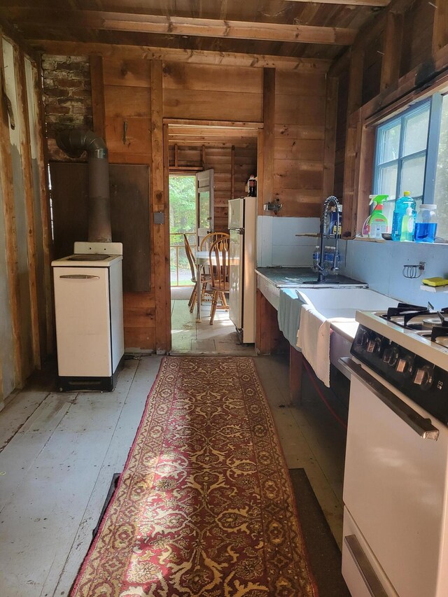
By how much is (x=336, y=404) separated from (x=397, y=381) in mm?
1918

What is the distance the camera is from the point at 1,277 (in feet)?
8.87

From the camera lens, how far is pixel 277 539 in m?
1.59

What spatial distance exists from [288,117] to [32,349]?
2.88 meters

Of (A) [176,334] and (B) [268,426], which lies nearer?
(B) [268,426]

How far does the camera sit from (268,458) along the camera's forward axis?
7.02 feet

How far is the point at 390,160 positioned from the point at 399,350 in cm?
204

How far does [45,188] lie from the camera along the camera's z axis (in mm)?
3453

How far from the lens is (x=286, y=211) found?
368cm

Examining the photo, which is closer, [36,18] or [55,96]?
[36,18]

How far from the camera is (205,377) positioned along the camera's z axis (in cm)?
325

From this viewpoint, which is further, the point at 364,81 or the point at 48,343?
the point at 48,343

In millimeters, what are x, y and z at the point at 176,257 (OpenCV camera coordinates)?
(-925, -808, 8070)

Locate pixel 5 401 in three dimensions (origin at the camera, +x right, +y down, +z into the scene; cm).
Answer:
(-147, 69, 278)

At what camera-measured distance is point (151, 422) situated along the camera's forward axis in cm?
254

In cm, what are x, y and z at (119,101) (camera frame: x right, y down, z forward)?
(-87, -164, 344)

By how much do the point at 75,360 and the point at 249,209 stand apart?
1.97 m

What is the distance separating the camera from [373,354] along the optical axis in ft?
3.90

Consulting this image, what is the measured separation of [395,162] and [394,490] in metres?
2.16

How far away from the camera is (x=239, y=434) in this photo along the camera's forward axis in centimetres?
237

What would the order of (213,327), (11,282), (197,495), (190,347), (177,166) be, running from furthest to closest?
(177,166) > (213,327) > (190,347) > (11,282) > (197,495)

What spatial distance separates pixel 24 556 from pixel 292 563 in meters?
0.98

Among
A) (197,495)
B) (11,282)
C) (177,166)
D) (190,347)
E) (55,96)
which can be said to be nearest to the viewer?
(197,495)
